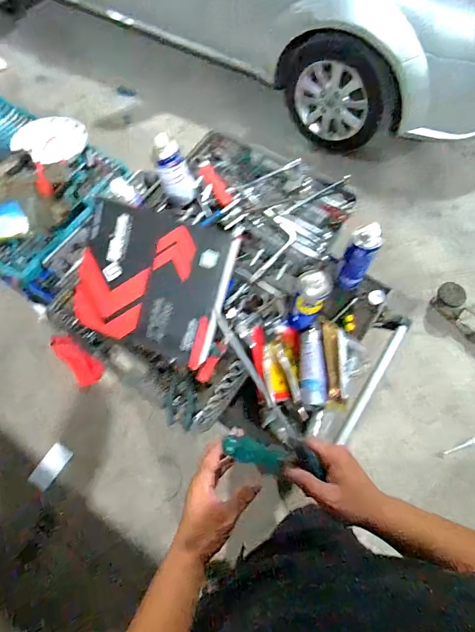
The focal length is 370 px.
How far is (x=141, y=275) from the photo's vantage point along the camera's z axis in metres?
0.761

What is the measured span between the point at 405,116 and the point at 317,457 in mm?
1939

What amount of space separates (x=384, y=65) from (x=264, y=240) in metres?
1.461

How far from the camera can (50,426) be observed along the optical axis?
158.7 centimetres

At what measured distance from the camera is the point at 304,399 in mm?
731

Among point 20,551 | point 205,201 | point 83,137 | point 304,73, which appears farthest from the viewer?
point 304,73

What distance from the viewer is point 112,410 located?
5.105 ft

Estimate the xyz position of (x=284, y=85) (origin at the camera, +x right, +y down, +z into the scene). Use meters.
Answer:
(0.269, -1.319, 2.094)

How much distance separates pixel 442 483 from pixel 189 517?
135.3cm

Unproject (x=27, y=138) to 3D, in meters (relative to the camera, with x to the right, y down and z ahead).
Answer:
(-0.611, -0.515, 1.064)

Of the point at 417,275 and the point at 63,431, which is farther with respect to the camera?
the point at 417,275

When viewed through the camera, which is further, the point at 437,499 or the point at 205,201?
the point at 437,499

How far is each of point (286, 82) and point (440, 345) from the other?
1.663m

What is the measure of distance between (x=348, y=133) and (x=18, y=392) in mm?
2130

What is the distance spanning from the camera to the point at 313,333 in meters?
0.800

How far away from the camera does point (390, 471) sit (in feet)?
4.821

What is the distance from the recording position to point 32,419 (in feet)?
5.174

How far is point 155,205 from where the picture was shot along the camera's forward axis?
0.962m

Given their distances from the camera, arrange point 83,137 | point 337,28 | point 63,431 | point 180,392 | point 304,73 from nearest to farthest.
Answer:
point 180,392 < point 83,137 < point 63,431 < point 337,28 < point 304,73

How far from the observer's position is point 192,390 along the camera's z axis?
0.744m

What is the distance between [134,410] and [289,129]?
1926mm

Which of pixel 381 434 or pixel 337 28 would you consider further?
pixel 337 28

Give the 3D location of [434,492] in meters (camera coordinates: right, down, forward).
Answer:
(0.770, 0.692, 1.433)
